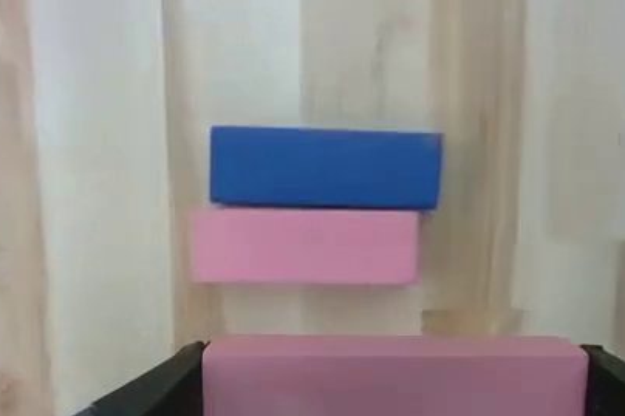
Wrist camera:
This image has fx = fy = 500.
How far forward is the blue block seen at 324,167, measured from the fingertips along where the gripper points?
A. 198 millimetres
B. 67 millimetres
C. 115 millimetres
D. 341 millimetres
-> B
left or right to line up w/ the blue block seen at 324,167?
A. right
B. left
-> B
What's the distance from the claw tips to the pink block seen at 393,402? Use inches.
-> 0.6 inches
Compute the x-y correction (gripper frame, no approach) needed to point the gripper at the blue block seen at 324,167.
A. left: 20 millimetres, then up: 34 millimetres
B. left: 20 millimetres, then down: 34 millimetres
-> A
